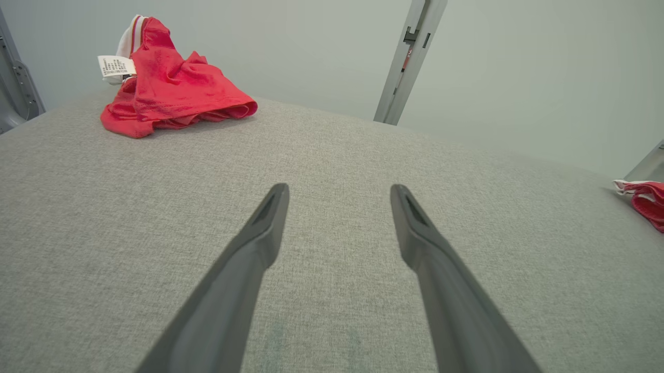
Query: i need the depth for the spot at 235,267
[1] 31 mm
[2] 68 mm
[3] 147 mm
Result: 2
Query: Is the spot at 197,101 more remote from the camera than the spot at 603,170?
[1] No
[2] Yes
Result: 1
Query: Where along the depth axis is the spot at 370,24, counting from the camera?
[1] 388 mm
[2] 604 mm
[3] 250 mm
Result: 2
